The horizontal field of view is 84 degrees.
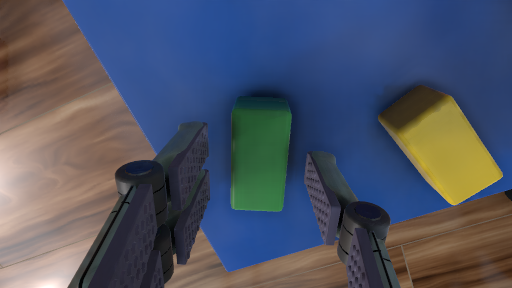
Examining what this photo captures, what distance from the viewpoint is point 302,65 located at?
157 mm

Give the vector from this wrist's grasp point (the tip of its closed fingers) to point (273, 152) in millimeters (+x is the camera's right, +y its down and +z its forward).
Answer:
(9, -13, 14)

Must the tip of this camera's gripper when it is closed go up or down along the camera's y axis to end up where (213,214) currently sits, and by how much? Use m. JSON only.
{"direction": "down", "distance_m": 0.032}

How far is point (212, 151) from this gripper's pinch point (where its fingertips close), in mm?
57

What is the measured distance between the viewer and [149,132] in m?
0.175

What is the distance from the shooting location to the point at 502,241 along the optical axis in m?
0.452

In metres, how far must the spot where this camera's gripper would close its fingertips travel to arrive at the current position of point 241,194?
0.028

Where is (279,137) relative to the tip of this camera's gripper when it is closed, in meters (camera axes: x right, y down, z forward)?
(0.011, -0.021, 0.011)

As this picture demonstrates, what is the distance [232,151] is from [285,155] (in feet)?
0.090

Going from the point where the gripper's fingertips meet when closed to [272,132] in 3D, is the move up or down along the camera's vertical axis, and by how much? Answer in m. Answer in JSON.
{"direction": "up", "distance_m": 0.023}

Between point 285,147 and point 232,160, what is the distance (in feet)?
0.094

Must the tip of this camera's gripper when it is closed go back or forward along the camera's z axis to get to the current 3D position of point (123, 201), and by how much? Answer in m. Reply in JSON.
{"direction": "back", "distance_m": 0.055}

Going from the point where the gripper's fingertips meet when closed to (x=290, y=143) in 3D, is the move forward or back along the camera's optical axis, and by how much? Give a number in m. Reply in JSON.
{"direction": "forward", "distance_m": 0.044}

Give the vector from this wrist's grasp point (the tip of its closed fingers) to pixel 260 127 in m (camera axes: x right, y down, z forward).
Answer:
(0.002, -0.026, 0.009)

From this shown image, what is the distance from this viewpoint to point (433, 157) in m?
0.145

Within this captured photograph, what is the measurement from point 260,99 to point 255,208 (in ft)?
0.200

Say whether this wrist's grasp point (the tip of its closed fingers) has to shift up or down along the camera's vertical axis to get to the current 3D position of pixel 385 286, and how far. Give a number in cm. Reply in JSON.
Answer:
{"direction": "down", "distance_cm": 1.8}

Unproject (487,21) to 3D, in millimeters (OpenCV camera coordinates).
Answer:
(120, -63, 147)

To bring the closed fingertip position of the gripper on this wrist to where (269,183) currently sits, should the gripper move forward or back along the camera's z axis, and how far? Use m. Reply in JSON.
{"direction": "forward", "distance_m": 0.021}

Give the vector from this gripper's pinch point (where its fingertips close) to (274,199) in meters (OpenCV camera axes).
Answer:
(0.010, 0.013, 0.025)
